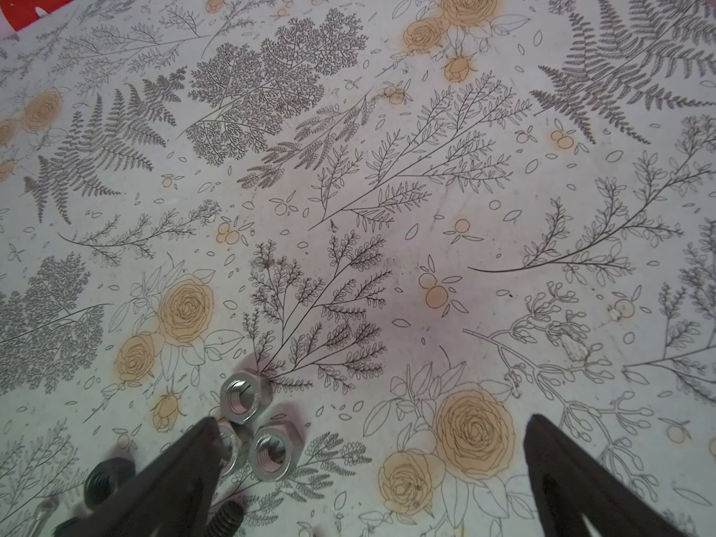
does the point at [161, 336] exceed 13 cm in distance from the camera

yes

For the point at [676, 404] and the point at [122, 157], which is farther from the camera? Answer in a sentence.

That would be the point at [122, 157].

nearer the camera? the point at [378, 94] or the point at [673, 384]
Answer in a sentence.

The closer one is the point at [673, 384].

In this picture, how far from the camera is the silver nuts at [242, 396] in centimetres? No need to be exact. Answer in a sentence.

The depth is 18 cm.

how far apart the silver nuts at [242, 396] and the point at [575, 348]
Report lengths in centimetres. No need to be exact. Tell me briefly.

Close to 18 cm.

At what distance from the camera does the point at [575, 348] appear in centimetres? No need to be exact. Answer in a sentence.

The depth is 16 cm.

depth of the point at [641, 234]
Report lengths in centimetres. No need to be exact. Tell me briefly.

About 16 cm.

